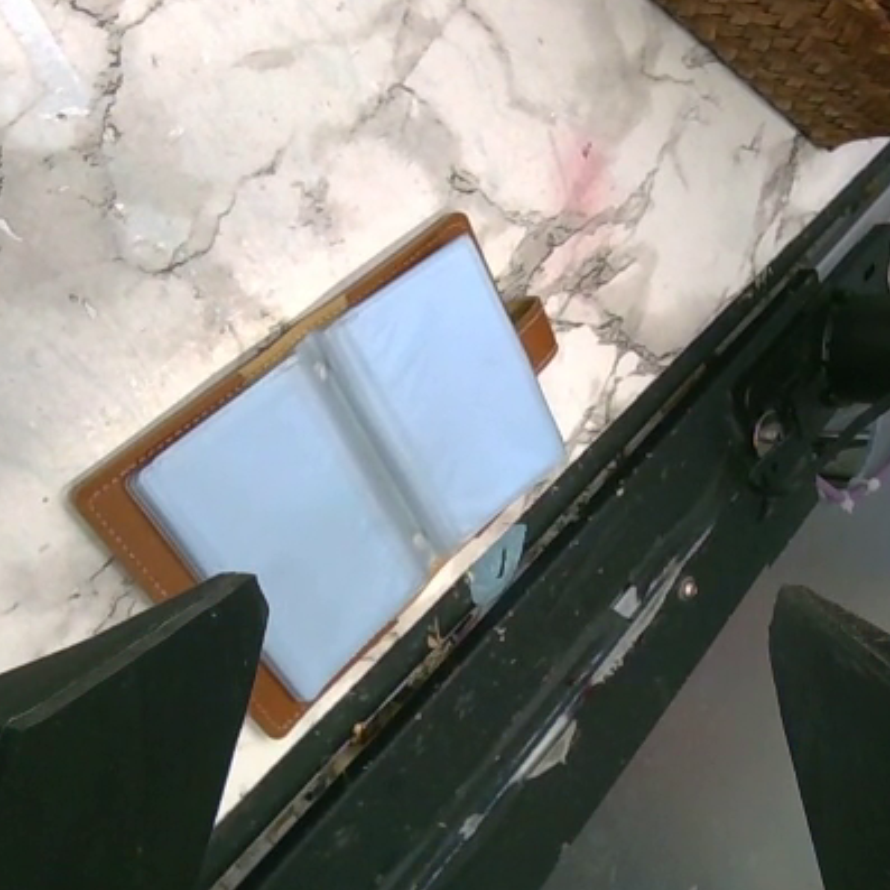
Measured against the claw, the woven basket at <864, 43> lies right.
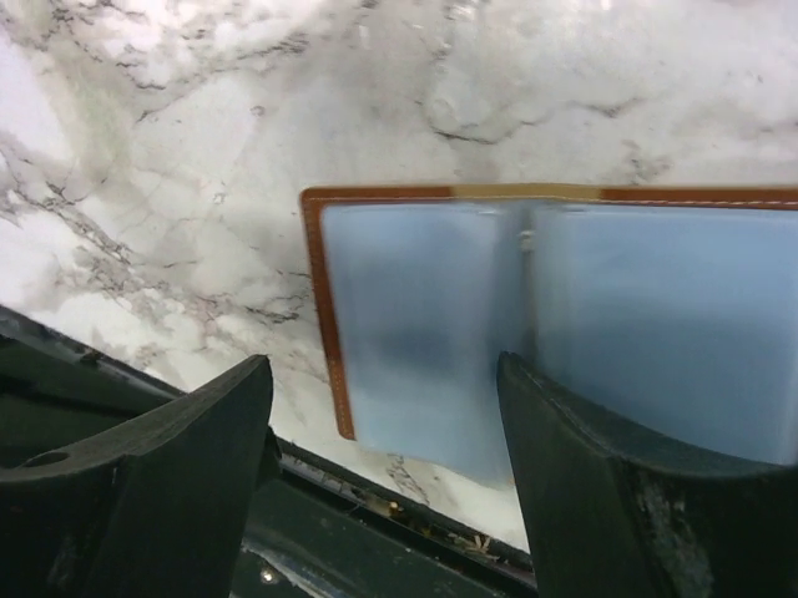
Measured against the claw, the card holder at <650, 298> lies right.
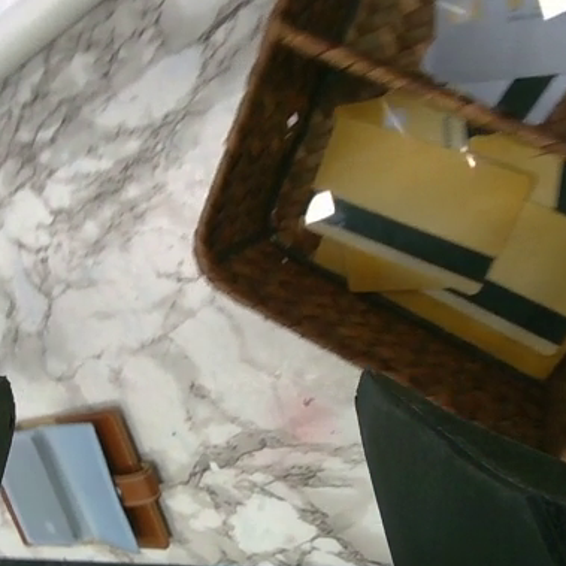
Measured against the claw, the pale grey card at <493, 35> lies right.
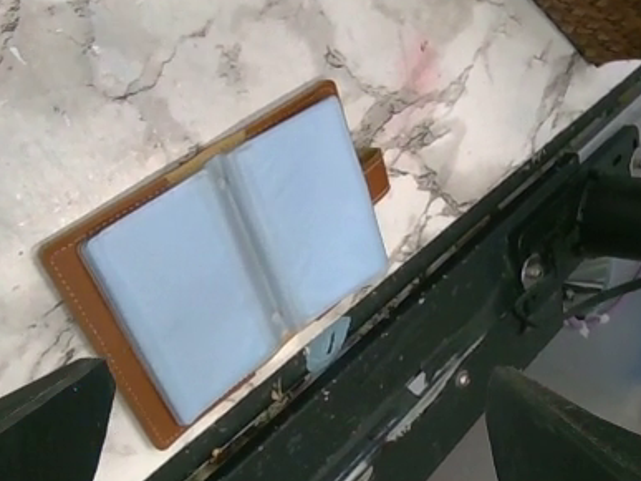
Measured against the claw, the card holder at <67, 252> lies left.
